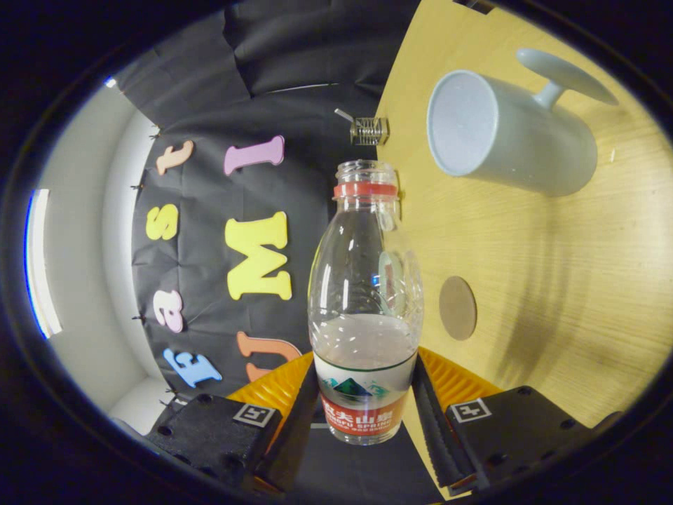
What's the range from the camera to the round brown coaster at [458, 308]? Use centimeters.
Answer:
29.0
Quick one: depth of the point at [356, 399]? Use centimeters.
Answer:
9.4
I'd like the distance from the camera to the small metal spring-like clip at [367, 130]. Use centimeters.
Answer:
56.6
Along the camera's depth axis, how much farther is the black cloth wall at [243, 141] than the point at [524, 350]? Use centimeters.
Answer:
73.7
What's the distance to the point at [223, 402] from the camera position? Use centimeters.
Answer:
6.5
